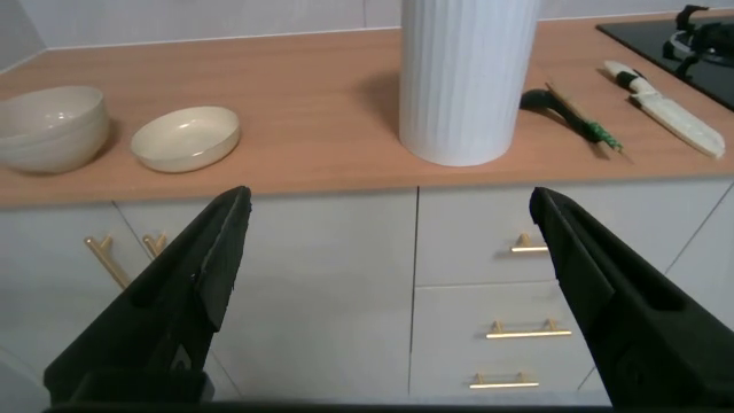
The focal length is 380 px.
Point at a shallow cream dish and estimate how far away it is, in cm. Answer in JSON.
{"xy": [187, 137], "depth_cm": 49.8}
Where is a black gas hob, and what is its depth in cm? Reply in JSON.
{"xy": [686, 28], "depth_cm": 66.8}
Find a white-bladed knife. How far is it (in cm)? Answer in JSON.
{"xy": [663, 106], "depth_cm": 48.9}
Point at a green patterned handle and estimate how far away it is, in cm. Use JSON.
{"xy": [600, 132], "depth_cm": 43.7}
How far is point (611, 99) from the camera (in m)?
0.533
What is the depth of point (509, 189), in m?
0.452
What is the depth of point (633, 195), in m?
0.458
